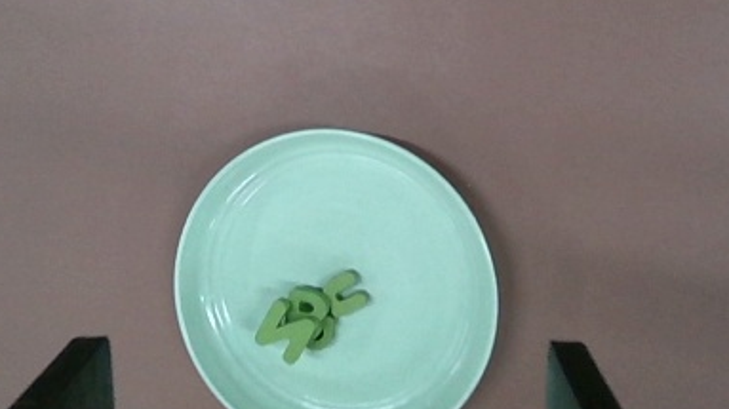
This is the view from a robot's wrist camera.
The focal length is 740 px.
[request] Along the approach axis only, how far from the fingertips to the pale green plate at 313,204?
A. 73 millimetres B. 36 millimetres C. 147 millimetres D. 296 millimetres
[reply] D. 296 millimetres
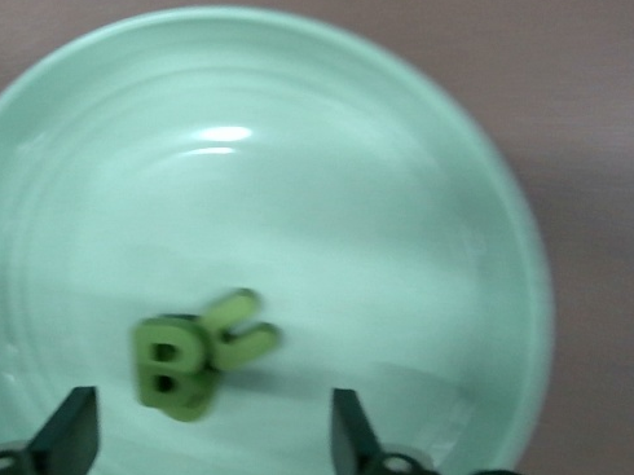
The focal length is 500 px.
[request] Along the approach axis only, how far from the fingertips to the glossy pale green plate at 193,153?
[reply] 15 millimetres
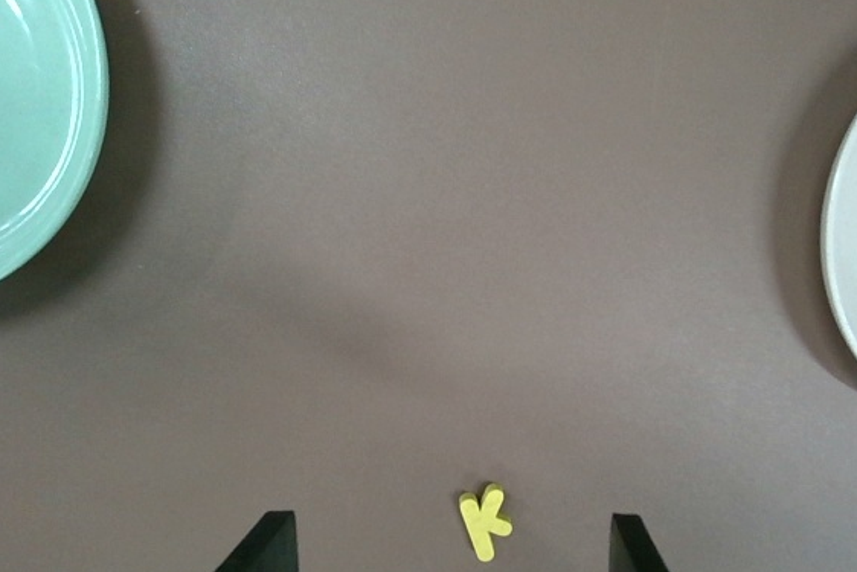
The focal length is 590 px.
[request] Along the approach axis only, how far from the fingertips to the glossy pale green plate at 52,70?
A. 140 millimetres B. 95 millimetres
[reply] B. 95 millimetres
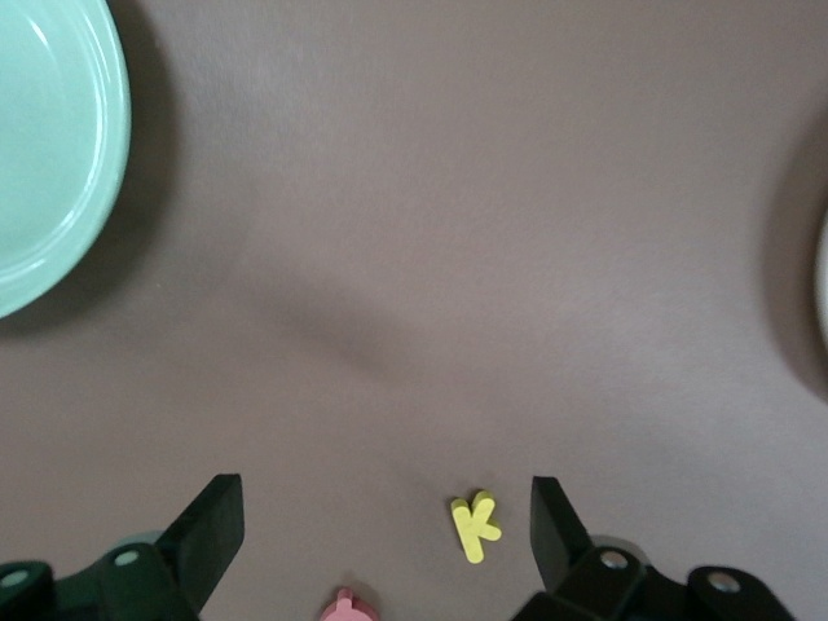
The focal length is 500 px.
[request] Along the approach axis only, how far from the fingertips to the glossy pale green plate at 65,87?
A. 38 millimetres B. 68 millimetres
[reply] B. 68 millimetres
